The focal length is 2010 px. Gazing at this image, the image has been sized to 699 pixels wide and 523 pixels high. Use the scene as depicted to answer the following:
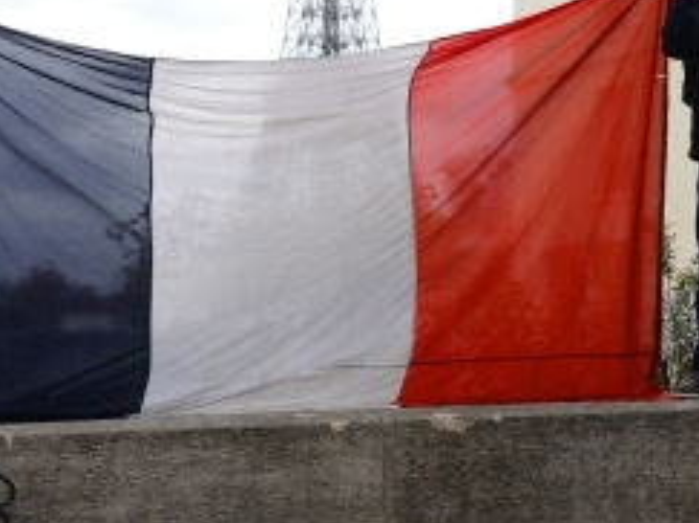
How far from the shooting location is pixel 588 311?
332 inches

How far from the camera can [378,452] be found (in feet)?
24.6

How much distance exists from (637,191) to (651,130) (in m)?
0.27

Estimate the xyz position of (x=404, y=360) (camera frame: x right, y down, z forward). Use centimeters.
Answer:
(22, 40, 824)

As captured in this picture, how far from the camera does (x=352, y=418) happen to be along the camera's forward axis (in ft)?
24.7

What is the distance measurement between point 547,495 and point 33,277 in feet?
7.04

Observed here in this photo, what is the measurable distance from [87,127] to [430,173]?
1.44m

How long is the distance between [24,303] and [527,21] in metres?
2.44

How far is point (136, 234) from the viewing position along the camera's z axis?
8.02 m

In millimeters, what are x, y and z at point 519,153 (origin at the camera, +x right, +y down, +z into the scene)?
(711, -452, 8426)

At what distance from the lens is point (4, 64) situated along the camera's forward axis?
26.0 ft

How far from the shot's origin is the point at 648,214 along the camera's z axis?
8.51 m

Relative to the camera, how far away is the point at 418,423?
298 inches

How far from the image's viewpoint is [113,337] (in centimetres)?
791

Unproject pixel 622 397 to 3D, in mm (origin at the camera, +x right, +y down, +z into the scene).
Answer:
(1137, 567, 8413)

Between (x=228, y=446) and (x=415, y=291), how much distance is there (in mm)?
1349

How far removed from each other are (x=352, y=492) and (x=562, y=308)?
1449 millimetres

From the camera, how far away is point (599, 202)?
8.48 meters
